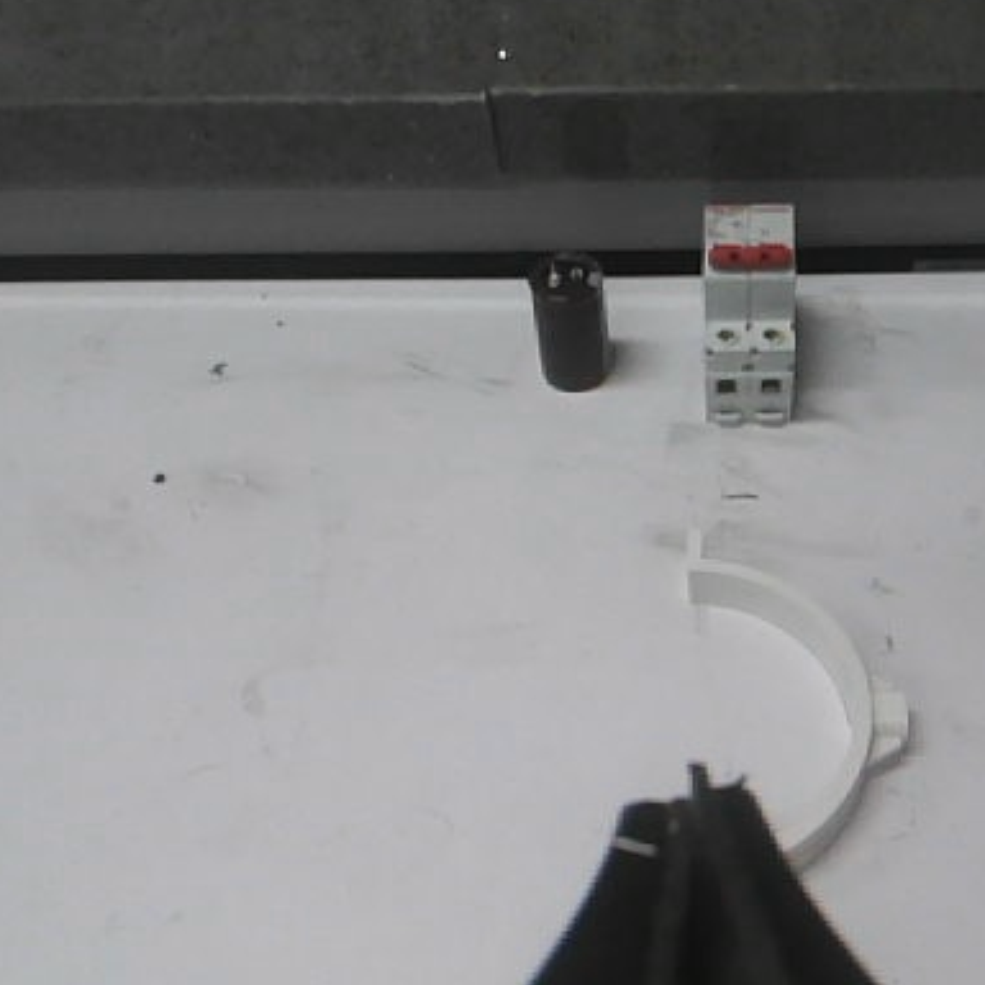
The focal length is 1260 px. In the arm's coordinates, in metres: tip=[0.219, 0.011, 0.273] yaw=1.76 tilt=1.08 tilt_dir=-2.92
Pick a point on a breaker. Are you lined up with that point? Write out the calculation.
Breaker: at (750, 316)
Going straight down, the gripper lands: below the image
Gap right in the image ≈ 0.013 m
Gap up in the image ≈ 0.337 m
Image right, in the arm's axes = (cos(yaw), sin(yaw)) = (cos(1.76), sin(1.76)) = (-0.188, 0.982)
Image up, in the arm's axes = (-sin(yaw), cos(yaw)) = (-0.982, -0.188)
Move = gap right · image right + gap up · image up = 0.013 · (-0.188, 0.982) + 0.337 · (-0.982, -0.188) = (-0.333, -0.051) m
Goal = tip + move = (0.219, 0.011) + (-0.333, -0.051) = (-0.114, -0.040) m
Length of the move = √((-0.333)² + (-0.051)²) = 0.337 m
Lined up (within 0.02 m)? 0.337 ≥ 0.02, so no
